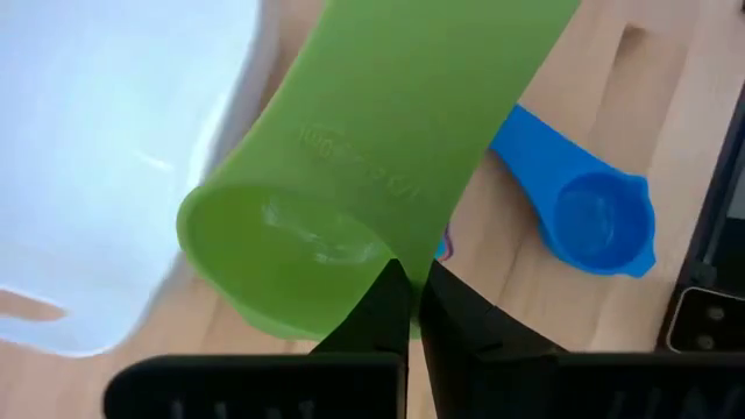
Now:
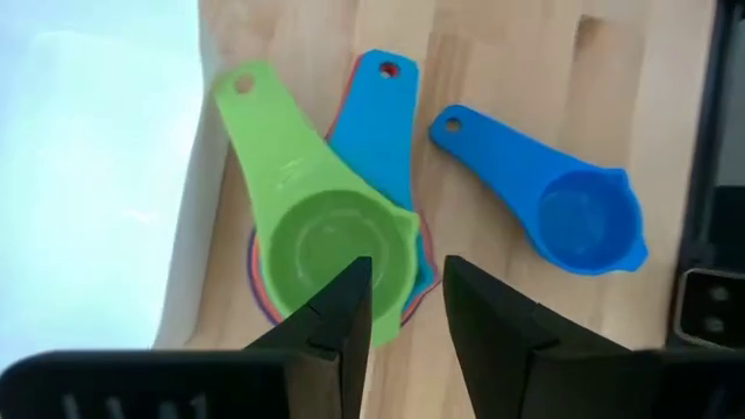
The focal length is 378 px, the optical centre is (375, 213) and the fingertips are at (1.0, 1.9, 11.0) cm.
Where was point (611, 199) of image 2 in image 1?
[627, 205]
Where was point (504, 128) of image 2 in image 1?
[537, 121]
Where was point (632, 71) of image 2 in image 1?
[668, 86]
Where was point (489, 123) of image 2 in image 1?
[524, 115]
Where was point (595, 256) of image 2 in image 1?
[603, 256]
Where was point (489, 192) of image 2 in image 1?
[510, 181]
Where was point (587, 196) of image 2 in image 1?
[604, 199]
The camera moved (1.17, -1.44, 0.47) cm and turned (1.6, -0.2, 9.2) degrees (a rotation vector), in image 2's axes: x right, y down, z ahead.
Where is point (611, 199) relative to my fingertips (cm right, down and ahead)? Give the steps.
In image 1: (627, 205)
Lens distortion: small
With the camera's turn undone = (627, 205) rotated by (-1.6, 0.2, -9.2) degrees = (625, 175)
Disparity in y = 175 - 199 = -24 px
Pixels from centre = 175 - 213 = -38 px
Depth = (focal length · move down - pixels from centre · move ahead) / disparity = (378 · (-1.44) - (-38) · 0.47) / (-24) = (-544.32 - (-17.86)) / (-24) = -526.46 / (-24) = 21.9 cm
Right of the camera = (x - centre x) · depth / focal length = (611 - 375) · 21.9 / 378 = 13.7 cm
Down from the camera = (y - centre y) · depth / focal length = (199 - 213) · 21.9 / 378 = -0.8 cm
From the fingertips = (right, down, depth) - fingertips = (13.7, -0.8, 21.9) - (1.0, 1.9, 11.0) = (12.7, -2.7, 10.9) cm
Between the fingers? no
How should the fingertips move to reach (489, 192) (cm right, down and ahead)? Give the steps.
In image 1: (510, 181)
Lens distortion: small
With the camera's turn undone = (510, 181) rotated by (-1.6, 0.2, -9.2) degrees = (505, 170)
Disparity in y = 170 - 192 = -22 px
Pixels from centre = 170 - 213 = -43 px
Depth = (focal length · move down - pixels from centre · move ahead) / disparity = (378 · (-1.44) - (-43) · 0.47) / (-22) = (-544.32 - (-20.21)) / (-22) = -524.11 / (-22) = 23.8 cm
Right of the camera = (x - centre x) · depth / focal length = (489 - 375) · 23.8 / 378 = 7.2 cm
Down from the camera = (y - centre y) · depth / focal length = (192 - 213) · 23.8 / 378 = -1.3 cm
From the fingertips = (right, down, depth) - fingertips = (7.2, -1.3, 23.8) - (1.0, 1.9, 11.0) = (6.2, -3.2, 12.8) cm
Between the fingers? no
